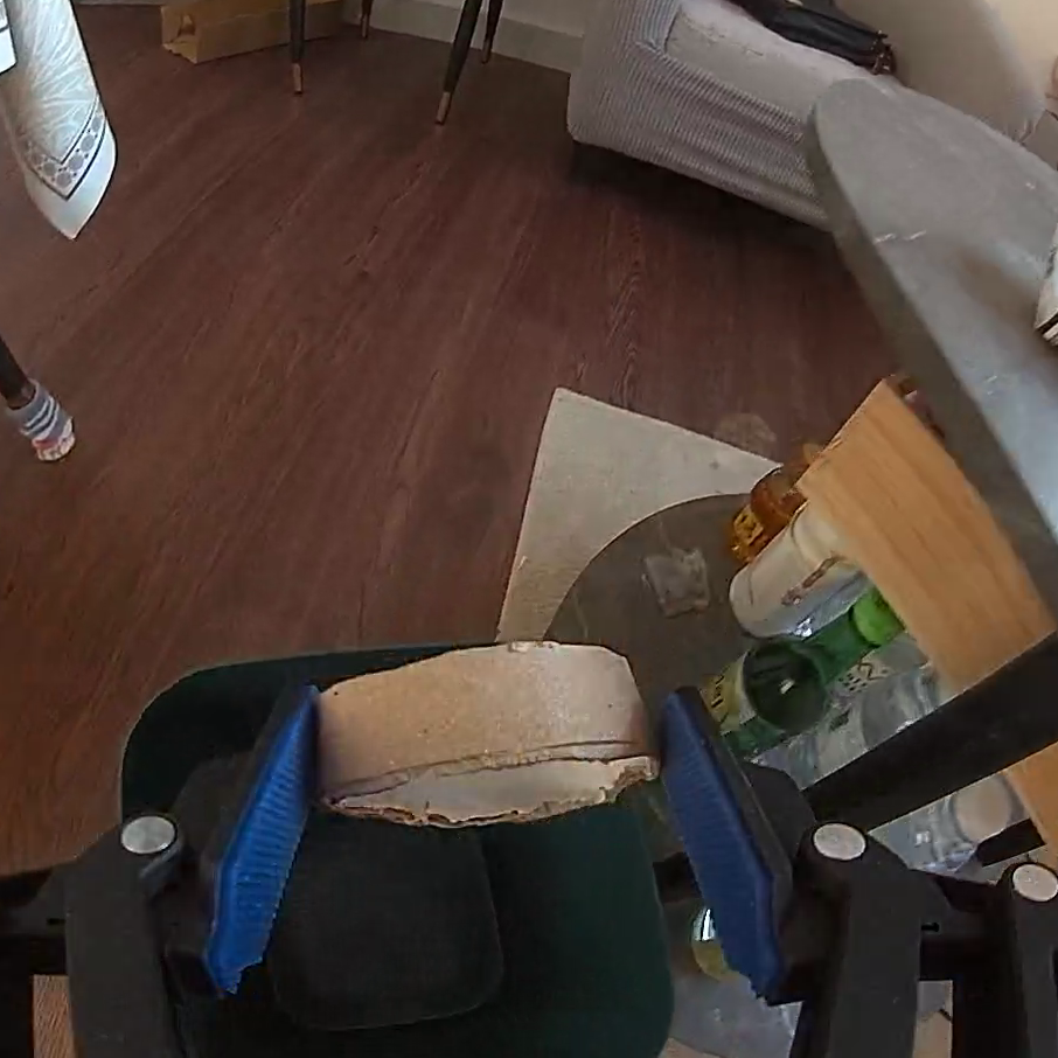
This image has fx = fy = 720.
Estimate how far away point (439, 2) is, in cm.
136.1
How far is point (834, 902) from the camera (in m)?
0.065
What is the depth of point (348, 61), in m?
1.286
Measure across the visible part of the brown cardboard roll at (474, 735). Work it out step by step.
Physical size ≈ 5.0 cm
Edges: (320, 751), (645, 719)
Apparent size = √((645 - 320)² + (751 - 719)²) = 327 px
